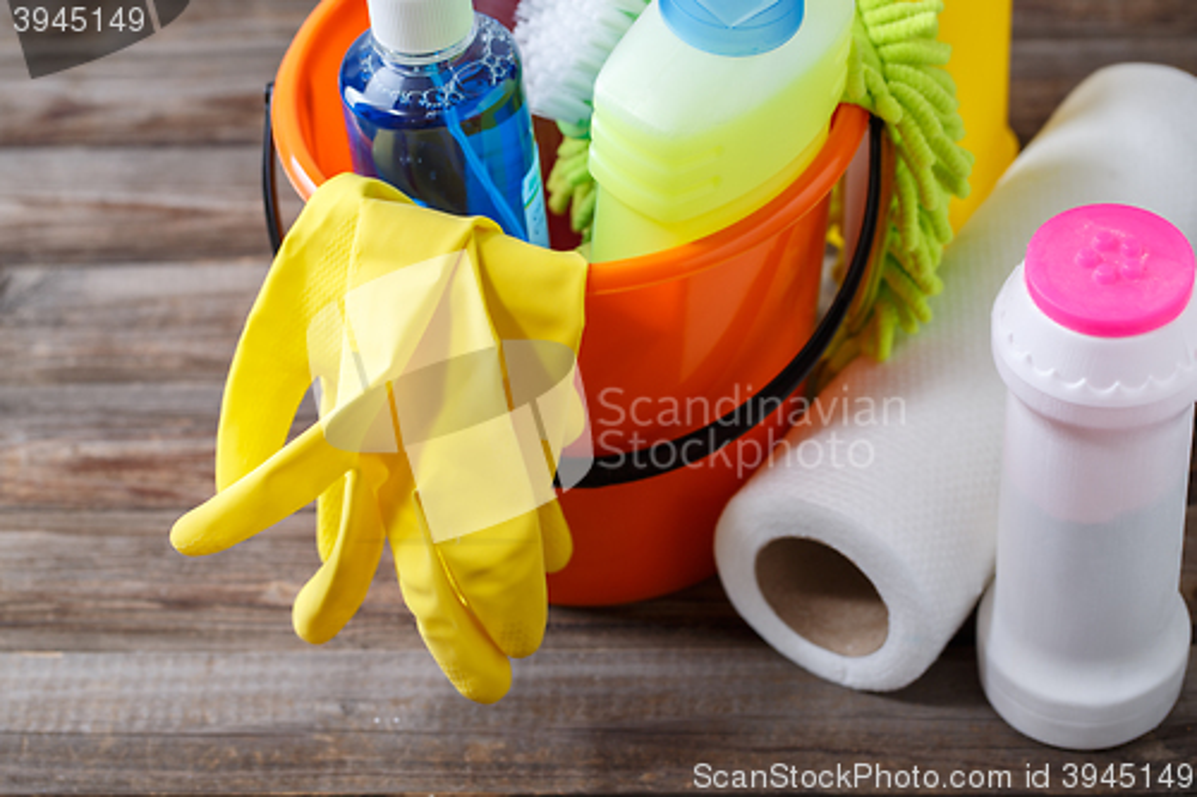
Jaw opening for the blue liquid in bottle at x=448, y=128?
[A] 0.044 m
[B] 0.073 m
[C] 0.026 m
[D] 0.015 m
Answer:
B
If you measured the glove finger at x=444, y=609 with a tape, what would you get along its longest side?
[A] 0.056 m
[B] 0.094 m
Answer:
B
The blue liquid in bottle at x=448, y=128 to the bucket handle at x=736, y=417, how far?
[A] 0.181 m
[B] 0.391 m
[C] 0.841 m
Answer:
A
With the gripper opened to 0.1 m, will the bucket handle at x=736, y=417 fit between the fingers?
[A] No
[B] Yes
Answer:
A
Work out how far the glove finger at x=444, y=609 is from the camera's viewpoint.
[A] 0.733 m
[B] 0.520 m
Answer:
A
